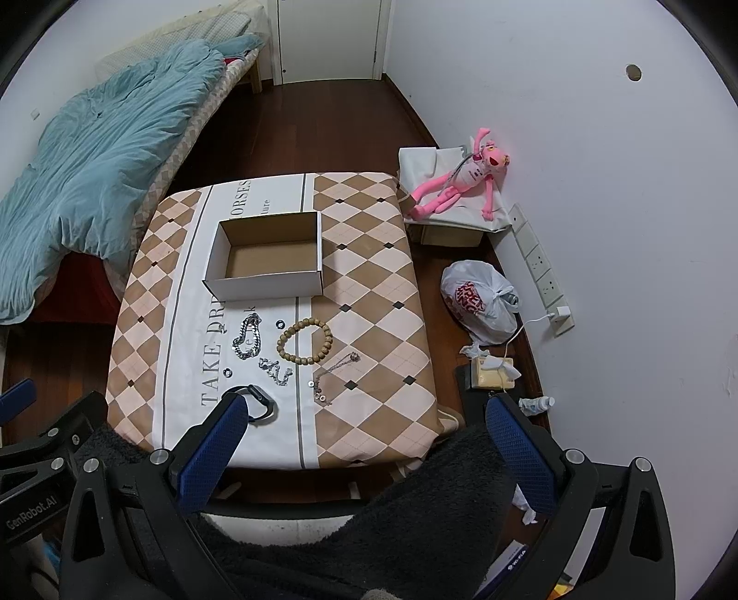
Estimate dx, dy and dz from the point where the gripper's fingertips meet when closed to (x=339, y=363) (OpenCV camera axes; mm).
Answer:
(-41, 34, 272)

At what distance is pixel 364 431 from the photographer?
0.363m

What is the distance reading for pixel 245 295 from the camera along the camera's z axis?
415 millimetres

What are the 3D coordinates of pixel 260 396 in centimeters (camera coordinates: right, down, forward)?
(-14.4, 11.1, 35.5)

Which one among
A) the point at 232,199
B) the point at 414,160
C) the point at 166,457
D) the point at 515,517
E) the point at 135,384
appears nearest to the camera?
the point at 166,457

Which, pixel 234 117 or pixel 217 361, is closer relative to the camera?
pixel 217 361

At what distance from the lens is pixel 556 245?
0.647m

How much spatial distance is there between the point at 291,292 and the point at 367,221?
0.678 ft

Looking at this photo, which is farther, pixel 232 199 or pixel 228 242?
pixel 232 199

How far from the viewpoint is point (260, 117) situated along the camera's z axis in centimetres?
147.1

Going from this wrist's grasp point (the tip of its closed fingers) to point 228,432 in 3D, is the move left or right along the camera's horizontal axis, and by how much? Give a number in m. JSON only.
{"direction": "left", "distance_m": 0.051}

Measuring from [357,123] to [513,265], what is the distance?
1281 millimetres

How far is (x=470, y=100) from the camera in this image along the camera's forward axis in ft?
2.807

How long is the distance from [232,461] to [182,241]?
0.424 meters

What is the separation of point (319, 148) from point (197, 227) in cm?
108.1

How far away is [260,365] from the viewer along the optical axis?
1.270ft

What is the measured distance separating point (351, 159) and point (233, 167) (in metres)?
0.616

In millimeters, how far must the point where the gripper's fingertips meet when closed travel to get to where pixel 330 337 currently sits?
288

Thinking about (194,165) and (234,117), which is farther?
(234,117)

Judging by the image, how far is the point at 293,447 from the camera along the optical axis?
345mm

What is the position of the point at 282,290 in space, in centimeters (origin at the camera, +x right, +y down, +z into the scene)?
(-12.8, -3.6, 41.4)

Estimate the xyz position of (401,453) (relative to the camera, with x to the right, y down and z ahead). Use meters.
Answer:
(0.046, 0.191, 0.355)

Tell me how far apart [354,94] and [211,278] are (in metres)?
2.059

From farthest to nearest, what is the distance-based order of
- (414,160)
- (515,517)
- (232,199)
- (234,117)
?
(234,117), (414,160), (515,517), (232,199)

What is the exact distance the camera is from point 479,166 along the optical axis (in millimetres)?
815

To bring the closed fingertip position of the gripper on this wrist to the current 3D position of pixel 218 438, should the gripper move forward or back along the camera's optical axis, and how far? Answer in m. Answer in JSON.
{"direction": "back", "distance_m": 0.049}

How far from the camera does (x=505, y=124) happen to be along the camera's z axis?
71.5 cm
